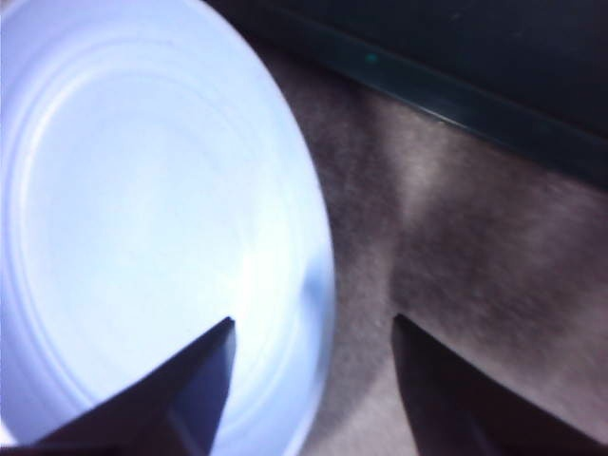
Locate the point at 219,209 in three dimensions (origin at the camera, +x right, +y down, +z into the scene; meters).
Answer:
(-0.032, -0.006, 0.149)

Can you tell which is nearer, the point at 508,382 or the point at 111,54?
the point at 508,382

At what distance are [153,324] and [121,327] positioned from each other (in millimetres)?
18

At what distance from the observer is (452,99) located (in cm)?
11.3

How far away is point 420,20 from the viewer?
11.7 cm

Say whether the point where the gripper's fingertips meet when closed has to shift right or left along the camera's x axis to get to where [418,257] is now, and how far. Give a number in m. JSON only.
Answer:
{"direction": "right", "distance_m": 0.030}

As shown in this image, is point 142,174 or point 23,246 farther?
point 23,246

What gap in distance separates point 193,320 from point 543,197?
121 mm

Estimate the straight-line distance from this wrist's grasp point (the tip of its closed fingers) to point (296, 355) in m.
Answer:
0.02

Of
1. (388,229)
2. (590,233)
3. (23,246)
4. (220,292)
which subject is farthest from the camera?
(23,246)

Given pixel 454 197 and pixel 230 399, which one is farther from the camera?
pixel 230 399

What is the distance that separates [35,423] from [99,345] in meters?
0.04

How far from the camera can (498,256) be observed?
116mm

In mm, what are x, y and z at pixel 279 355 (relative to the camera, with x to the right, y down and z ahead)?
(-10, 42, 141)

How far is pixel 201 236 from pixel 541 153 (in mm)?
109

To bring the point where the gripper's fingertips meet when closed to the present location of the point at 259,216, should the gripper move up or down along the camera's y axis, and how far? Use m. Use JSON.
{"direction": "up", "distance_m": 0.033}

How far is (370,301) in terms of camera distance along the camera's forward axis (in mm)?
133

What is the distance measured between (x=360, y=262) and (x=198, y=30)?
87mm

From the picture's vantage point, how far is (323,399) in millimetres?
144

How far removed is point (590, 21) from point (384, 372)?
10.8 centimetres

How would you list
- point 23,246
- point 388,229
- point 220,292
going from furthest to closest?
point 23,246
point 220,292
point 388,229

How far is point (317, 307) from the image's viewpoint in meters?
0.13

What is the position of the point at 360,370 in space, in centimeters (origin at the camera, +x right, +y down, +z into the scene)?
(1.6, 4.6, 13.7)

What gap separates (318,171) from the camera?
0.450 feet

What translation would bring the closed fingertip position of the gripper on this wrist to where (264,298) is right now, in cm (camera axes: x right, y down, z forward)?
(-1.7, -0.5, 2.1)

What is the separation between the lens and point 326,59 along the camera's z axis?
12.8cm

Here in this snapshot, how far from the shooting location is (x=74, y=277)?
0.607ft
